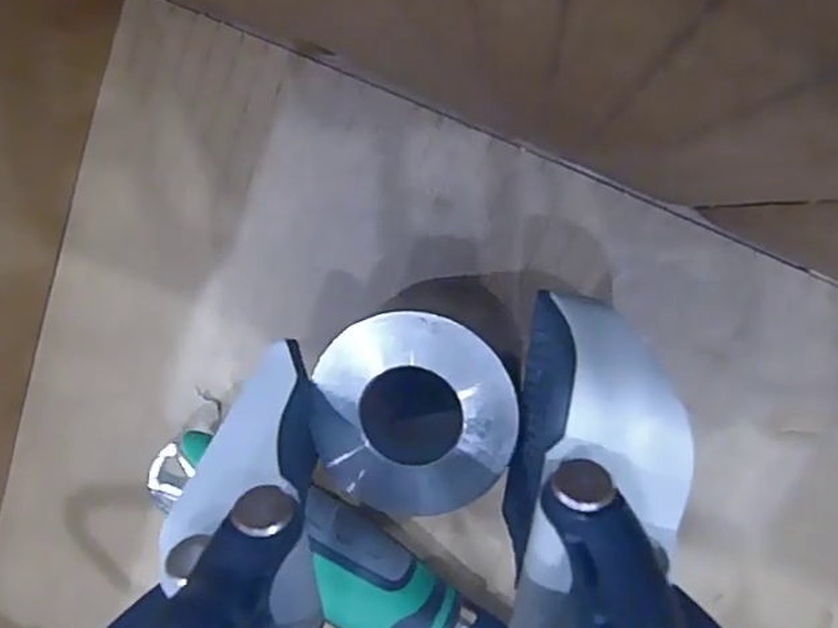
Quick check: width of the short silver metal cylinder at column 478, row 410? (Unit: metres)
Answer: My estimate is 0.036 metres.
